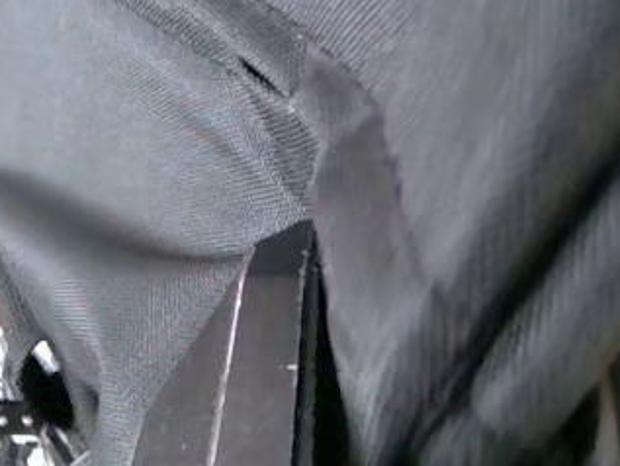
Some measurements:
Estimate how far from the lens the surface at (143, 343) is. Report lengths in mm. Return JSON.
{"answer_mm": 124}
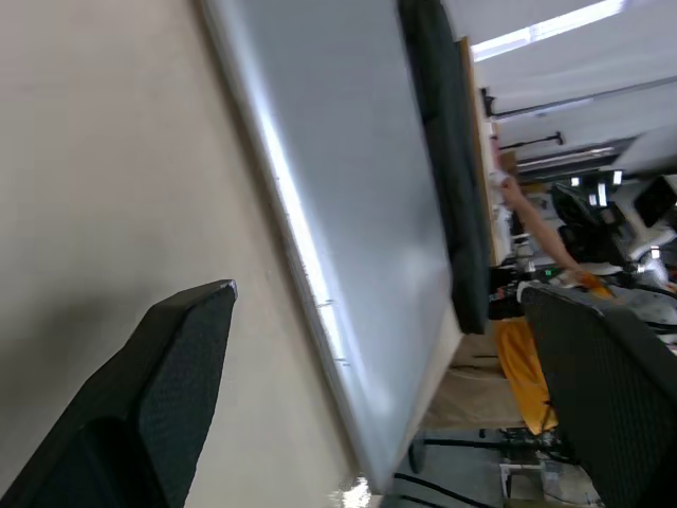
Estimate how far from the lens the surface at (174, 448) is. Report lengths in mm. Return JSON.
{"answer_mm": 66}
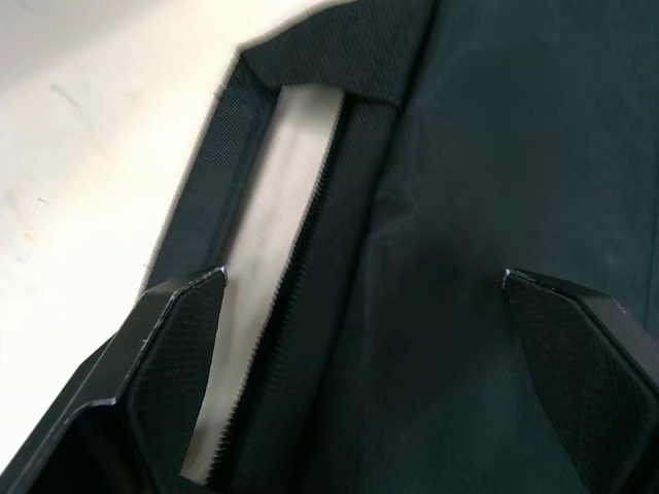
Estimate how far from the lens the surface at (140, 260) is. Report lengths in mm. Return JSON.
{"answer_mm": 111}
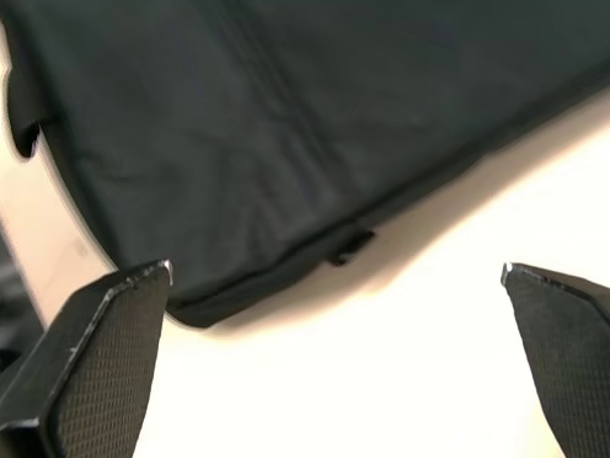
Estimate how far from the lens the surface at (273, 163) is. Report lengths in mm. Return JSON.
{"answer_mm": 174}
